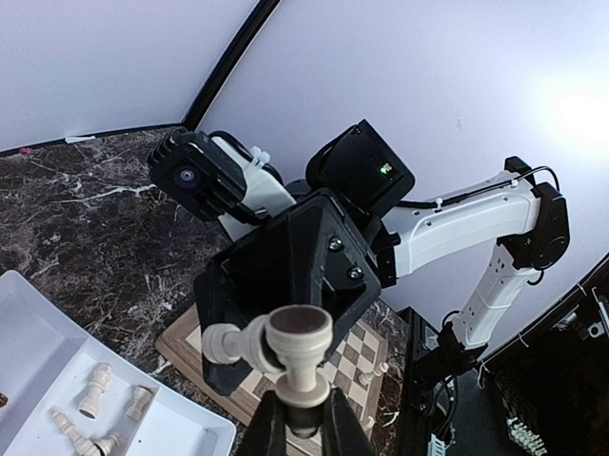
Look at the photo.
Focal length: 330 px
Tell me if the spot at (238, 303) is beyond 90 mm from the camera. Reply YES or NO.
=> YES
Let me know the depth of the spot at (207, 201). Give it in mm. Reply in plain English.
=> Maybe 176 mm.
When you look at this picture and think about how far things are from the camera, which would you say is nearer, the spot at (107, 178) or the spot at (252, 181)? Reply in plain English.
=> The spot at (252, 181), I think.
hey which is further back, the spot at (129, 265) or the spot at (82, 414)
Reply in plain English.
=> The spot at (129, 265) lies farther out.
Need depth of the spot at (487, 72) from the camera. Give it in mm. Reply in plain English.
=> Close to 543 mm.
